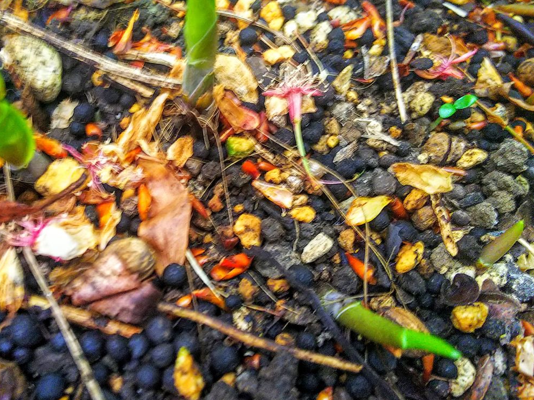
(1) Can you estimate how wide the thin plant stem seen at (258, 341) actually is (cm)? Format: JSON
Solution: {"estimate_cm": 0.3}
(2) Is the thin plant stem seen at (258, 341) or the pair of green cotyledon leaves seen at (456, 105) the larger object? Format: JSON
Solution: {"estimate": "thin plant stem"}
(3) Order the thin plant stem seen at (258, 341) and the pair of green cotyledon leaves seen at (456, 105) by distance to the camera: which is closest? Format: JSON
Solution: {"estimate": "thin plant stem"}
